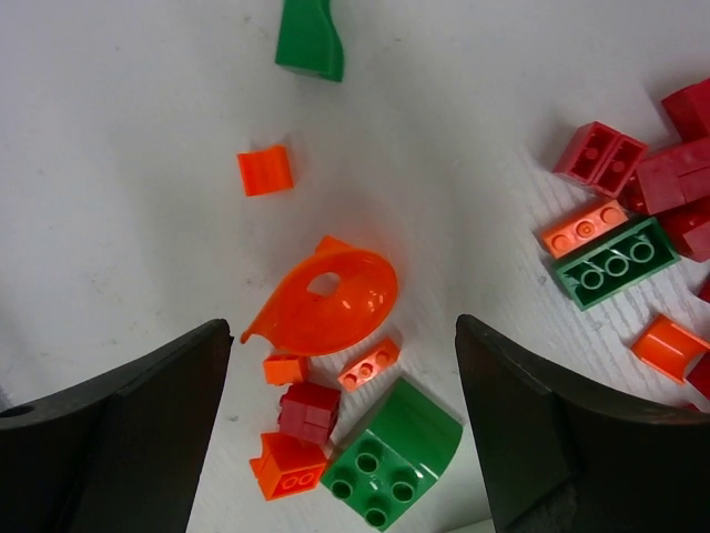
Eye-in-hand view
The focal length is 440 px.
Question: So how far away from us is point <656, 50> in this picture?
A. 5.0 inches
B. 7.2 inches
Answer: A. 5.0 inches

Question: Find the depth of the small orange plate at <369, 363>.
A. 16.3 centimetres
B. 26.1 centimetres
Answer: A. 16.3 centimetres

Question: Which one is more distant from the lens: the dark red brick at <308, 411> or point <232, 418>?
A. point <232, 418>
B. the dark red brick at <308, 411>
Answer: A. point <232, 418>

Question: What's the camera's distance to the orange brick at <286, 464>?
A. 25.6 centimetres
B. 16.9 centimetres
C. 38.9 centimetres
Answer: B. 16.9 centimetres

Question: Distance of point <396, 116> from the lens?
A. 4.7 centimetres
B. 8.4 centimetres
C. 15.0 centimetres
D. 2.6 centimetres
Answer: C. 15.0 centimetres

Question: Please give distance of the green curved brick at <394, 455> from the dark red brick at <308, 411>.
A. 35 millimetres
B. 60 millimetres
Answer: A. 35 millimetres

